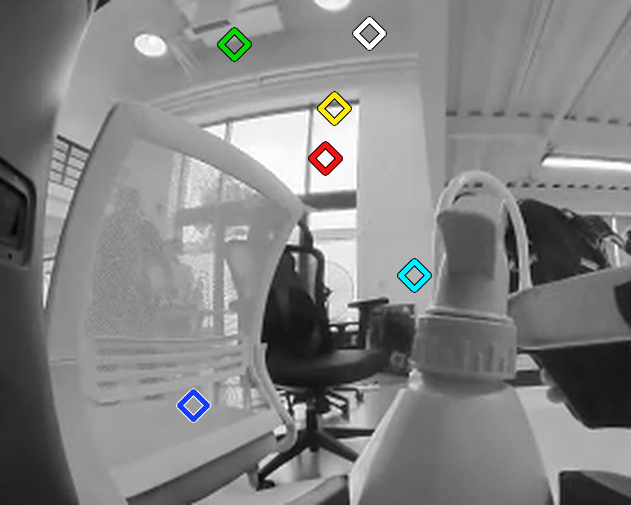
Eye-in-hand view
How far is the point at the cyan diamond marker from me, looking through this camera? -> about 15.1 feet
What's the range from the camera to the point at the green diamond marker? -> about 17.5 feet
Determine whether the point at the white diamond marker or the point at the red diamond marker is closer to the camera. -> the point at the white diamond marker
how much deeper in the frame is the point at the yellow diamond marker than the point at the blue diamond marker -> about 17.2 feet
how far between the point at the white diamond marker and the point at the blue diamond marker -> about 17.1 feet
